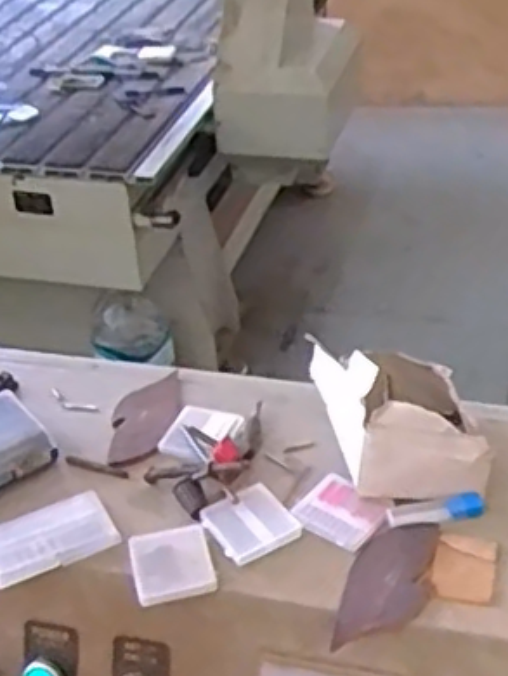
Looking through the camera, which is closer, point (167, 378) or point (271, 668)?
point (271, 668)

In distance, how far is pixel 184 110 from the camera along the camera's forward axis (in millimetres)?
2300

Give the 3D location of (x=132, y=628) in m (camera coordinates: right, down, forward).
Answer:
(-0.083, 0.198, 0.646)

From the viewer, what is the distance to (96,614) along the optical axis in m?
0.654

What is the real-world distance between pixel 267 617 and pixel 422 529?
0.406ft

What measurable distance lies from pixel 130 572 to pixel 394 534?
18.0 cm

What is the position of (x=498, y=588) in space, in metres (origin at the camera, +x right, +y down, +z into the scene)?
(0.155, 0.160, 0.605)

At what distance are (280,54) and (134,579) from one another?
5.898 feet

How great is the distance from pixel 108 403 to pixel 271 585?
26.3 cm

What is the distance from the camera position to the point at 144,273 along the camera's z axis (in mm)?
2192

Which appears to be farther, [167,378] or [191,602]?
[167,378]

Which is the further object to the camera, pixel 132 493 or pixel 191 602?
pixel 132 493

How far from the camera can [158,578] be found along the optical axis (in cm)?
62.9

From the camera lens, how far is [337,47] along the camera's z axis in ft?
7.939

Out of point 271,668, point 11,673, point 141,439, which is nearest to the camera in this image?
point 271,668

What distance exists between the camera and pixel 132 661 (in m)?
0.649

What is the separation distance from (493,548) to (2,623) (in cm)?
34.6

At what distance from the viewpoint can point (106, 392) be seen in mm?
829

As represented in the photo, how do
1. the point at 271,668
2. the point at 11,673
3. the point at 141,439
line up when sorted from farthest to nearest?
the point at 141,439 → the point at 11,673 → the point at 271,668

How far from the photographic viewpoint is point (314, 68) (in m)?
2.287

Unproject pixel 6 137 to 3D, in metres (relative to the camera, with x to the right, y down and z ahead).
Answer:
(-0.555, -0.442, 2.220)

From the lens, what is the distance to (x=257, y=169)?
243.5 centimetres

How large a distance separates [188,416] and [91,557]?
5.64 inches
